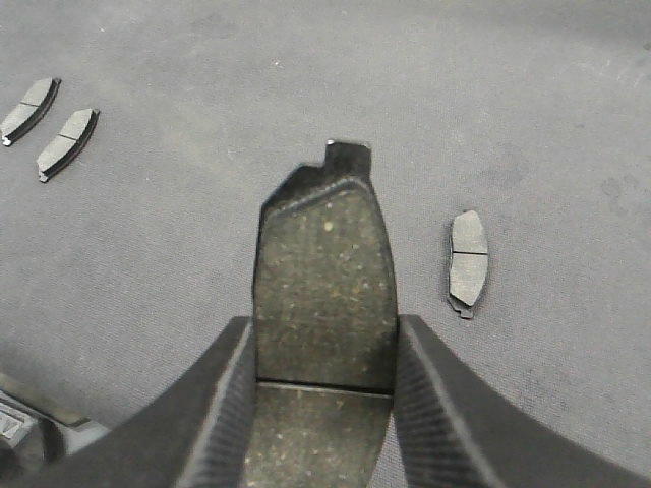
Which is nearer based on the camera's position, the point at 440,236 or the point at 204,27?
the point at 440,236

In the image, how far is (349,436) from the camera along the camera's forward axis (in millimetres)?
122

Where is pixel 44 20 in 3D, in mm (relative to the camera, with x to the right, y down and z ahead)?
(-420, -308, 760)

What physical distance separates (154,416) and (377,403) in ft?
0.195

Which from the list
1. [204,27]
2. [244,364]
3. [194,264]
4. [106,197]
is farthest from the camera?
[204,27]

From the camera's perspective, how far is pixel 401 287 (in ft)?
1.610

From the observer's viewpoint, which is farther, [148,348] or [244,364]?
[148,348]

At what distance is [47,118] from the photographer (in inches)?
26.00

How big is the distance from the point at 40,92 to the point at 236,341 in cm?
69.3

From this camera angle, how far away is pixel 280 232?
0.375 ft

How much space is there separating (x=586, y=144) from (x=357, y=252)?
20.32 inches

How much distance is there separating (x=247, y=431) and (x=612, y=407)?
1.356 feet

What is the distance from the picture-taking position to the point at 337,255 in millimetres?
115

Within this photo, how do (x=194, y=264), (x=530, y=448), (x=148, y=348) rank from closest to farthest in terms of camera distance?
(x=530, y=448)
(x=148, y=348)
(x=194, y=264)

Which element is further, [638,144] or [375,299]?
[638,144]

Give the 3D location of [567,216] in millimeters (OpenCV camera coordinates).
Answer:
(241, -10, 505)

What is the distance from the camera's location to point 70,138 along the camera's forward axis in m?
0.625

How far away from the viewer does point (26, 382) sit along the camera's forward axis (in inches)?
19.73

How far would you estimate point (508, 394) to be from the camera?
433mm

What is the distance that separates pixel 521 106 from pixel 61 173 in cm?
54.9

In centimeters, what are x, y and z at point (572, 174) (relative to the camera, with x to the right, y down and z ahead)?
(25.7, -5.4, 52.8)

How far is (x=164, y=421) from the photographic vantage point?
0.076 metres
